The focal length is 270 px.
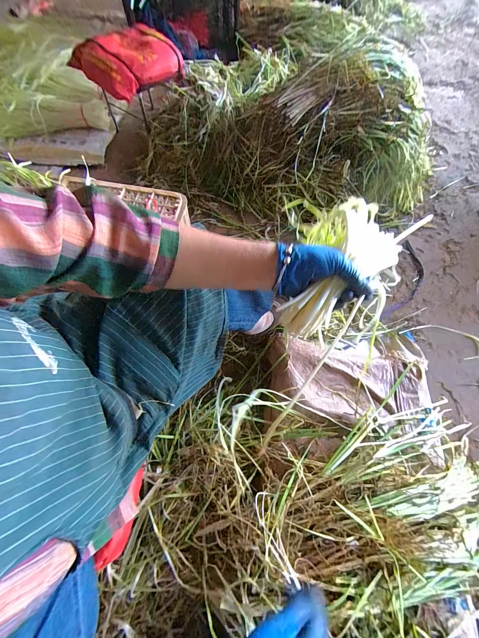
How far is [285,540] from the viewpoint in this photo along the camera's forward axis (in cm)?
50.1

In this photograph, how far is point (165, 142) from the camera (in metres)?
1.029

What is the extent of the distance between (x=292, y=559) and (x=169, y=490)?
0.879 feet

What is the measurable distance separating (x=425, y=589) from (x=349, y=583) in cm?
13.5

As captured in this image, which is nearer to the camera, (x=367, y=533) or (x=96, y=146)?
(x=367, y=533)

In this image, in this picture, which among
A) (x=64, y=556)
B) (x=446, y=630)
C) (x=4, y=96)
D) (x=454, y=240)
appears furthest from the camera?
(x=4, y=96)

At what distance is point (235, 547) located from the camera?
0.501 m

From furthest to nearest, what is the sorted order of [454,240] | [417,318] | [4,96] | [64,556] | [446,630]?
[4,96] → [454,240] → [417,318] → [446,630] → [64,556]

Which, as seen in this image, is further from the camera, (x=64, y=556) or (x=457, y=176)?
(x=457, y=176)

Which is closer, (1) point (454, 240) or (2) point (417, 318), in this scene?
(2) point (417, 318)

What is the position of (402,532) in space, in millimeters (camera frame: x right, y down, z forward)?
(295, 385, 481)

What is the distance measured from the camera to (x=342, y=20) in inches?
45.29

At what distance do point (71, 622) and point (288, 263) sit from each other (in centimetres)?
50.7

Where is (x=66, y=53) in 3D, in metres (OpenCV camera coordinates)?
(-0.690, -1.062, 1.065)

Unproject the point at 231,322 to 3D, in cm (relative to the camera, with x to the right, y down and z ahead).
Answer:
(-1.6, 0.7, 55.6)

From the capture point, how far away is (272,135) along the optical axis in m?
0.894

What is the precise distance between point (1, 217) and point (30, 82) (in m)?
1.465

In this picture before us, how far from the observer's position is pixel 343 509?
507 millimetres

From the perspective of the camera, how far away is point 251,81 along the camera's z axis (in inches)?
44.61

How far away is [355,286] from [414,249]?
2.736 ft

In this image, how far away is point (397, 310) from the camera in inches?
33.01

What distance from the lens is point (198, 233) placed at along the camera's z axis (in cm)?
31.7

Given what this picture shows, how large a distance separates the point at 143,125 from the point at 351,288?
124.3 cm
